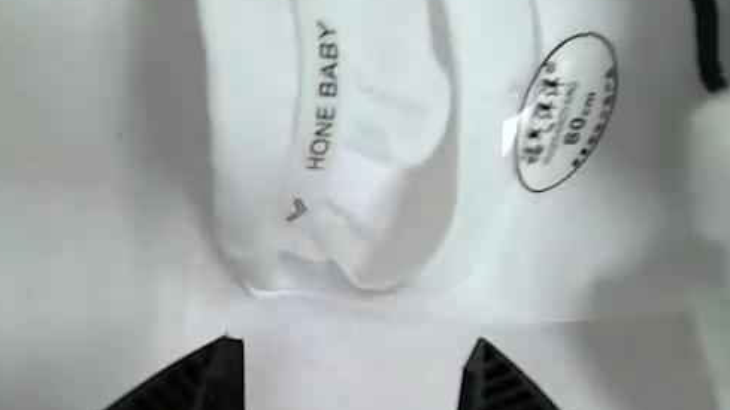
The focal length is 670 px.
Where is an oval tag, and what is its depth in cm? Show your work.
Position in the image: (565, 109)
Edge pixels: (525, 96), (604, 129)
Span in the image = √((604 − 525)² + (129 − 96)²) = 86 px
Physical span ≈ 2.0 cm
Depth = focal length × physical span ÷ span in the image = 670 × 2.0 ÷ 86 = 15.6 cm
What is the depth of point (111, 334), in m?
0.173
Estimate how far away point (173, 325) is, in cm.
17.1
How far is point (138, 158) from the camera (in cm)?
15.7
